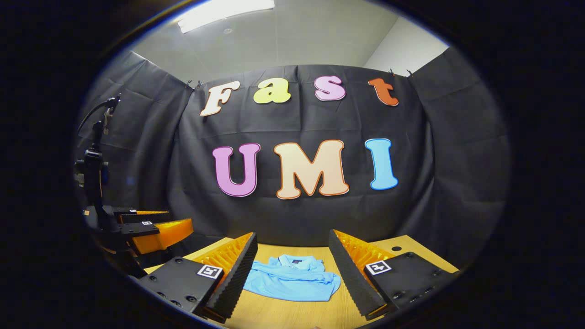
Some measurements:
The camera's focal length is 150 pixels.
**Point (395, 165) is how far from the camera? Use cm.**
63.8 cm

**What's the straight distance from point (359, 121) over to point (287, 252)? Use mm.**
873 mm

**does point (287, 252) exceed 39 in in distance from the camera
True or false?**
false

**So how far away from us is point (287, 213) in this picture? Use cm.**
70.2 cm

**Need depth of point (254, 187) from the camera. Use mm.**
718 mm

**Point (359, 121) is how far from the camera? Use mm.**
722 mm

